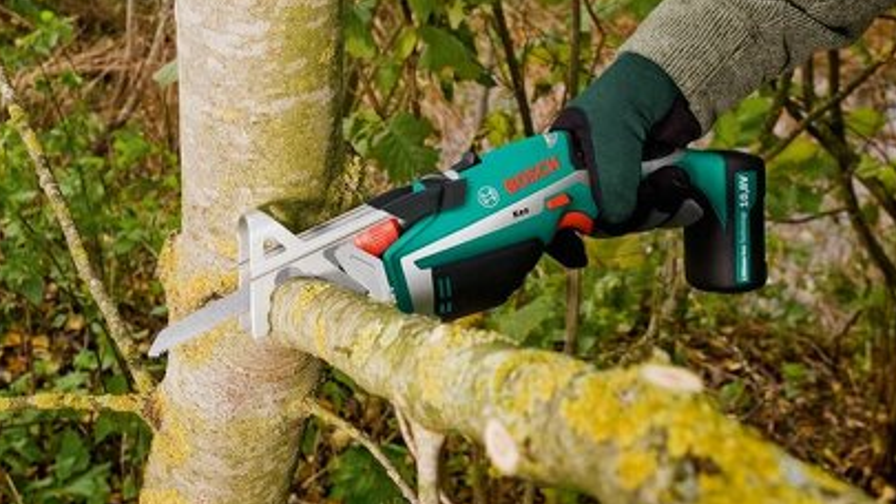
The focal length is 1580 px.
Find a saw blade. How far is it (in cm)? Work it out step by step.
Pixel: (202, 321)
Opposite edges: (149, 350), (248, 295)
Apparent span = √((248 - 149)² + (350 - 295)²) = 113 px
Actual span ≈ 7.5 cm
Depth = focal length · actual span / apparent span = 1580 · 7.5 / 113 = 104.9 cm
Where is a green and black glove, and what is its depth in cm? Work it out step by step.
Pixel: (631, 140)
Opposite edges: (629, 54), (631, 231)
Apparent span = √((631 - 629)² + (231 - 54)²) = 177 px
Actual span ≈ 14.3 cm
Depth = focal length · actual span / apparent span = 1580 · 14.3 / 177 = 127.6 cm
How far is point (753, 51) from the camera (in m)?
1.324
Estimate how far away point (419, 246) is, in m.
1.125
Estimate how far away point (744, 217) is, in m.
1.401
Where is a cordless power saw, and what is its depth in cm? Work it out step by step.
Pixel: (492, 233)
Opposite edges: (155, 339), (762, 193)
Apparent span = √((762 - 155)² + (339 - 193)²) = 624 px
Actual span ≈ 46.5 cm
Depth = focal length · actual span / apparent span = 1580 · 46.5 / 624 = 117.7 cm
